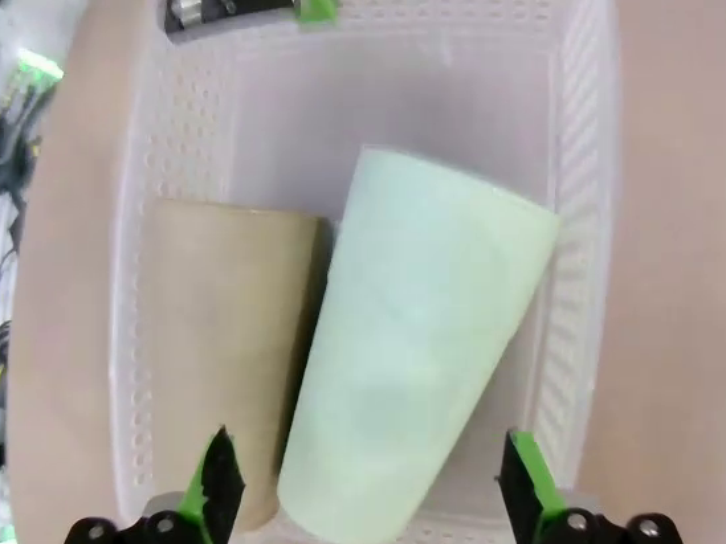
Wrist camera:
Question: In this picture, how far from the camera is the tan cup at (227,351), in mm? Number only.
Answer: 185

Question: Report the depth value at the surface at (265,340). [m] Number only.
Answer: 0.190

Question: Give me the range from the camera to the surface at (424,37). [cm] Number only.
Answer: 26.8

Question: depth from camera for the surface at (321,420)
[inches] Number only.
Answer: 7.0

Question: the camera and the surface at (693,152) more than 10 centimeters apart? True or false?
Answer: true

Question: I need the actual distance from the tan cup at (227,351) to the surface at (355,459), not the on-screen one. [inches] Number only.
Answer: 2.6

